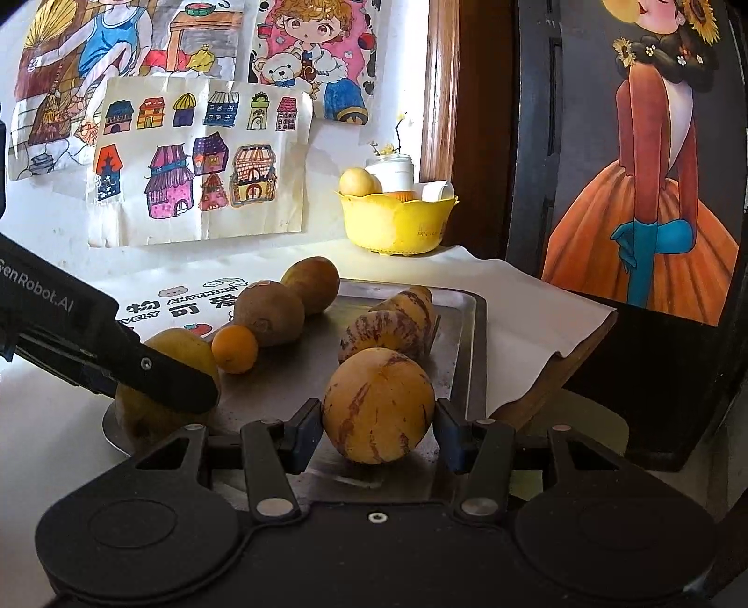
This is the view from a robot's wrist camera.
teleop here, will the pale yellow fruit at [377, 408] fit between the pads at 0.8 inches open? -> No
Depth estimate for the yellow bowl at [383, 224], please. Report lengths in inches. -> 20.3 inches
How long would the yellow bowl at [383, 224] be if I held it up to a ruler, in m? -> 0.163 meters
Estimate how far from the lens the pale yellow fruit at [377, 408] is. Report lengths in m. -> 0.119 meters
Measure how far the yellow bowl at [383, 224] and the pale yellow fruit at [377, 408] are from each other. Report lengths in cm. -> 43.3 centimeters
